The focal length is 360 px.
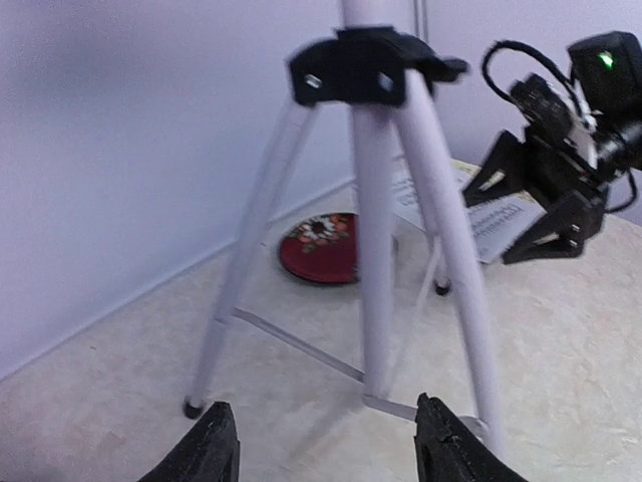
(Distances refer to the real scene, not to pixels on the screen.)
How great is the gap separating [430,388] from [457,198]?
24.1cm

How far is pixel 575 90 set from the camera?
0.180 meters

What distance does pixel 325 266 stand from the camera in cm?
46.1

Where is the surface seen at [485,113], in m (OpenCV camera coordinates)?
(0.355, -0.278, 0.683)

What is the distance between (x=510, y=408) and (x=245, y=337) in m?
0.286

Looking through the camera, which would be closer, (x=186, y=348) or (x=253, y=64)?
(x=186, y=348)

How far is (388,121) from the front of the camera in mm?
145

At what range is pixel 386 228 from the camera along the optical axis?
0.177 metres

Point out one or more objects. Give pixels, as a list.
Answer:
- music sheets (405, 197)

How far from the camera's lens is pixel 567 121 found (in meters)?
0.193

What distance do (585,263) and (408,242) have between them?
0.880 feet

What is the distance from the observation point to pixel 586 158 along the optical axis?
21.5 cm

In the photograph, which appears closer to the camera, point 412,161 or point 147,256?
point 412,161

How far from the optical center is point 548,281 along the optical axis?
39.3cm

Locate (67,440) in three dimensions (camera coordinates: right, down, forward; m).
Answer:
(-0.271, 0.212, 0.267)

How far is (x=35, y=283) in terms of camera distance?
36.5 cm

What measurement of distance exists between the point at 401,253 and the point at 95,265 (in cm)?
42.8

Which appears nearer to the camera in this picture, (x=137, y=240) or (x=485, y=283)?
(x=485, y=283)
